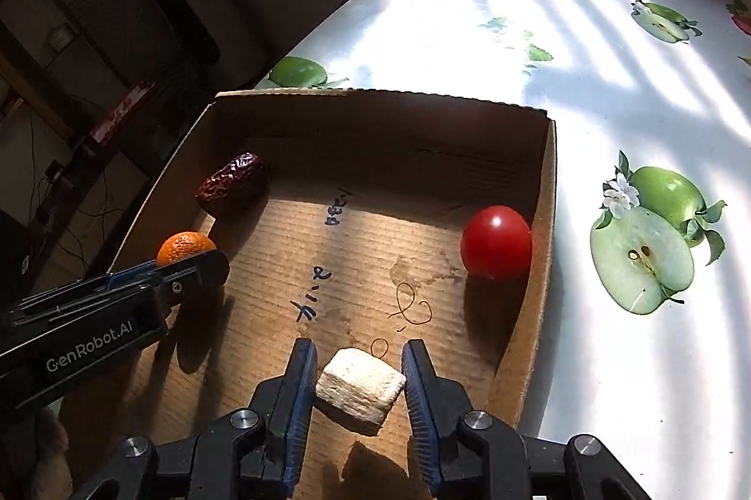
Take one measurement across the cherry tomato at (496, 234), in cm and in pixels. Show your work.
Physical size ~ 3.0 cm
Edge pixels: (496, 204), (496, 281)
Size in the image = 281 - 204 = 77 px
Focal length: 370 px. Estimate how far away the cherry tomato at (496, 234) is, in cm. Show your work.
Depth = focal length * physical size / size in the image = 370 * 3.0 / 77 = 14.4 cm
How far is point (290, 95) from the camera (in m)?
0.187
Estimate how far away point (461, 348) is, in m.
0.143
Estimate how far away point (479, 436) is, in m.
0.072
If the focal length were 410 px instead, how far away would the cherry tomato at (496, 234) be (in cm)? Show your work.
Depth = focal length * physical size / size in the image = 410 * 3.0 / 77 = 16.0 cm
